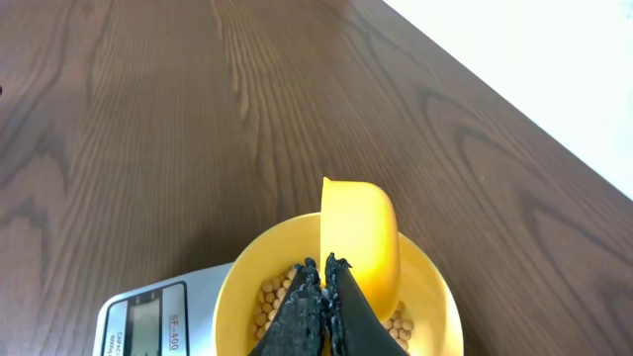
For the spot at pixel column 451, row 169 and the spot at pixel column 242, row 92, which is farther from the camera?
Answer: spot at pixel column 242, row 92
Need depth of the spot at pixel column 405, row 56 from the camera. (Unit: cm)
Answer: 50.8
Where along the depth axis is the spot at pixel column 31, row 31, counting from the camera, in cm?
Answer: 53.5
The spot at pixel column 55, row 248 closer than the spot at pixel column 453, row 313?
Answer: no
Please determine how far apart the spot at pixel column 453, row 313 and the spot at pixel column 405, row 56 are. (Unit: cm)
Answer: 44.4
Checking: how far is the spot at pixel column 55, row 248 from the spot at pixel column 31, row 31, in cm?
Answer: 48.0
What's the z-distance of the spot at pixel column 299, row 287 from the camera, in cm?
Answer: 7.8
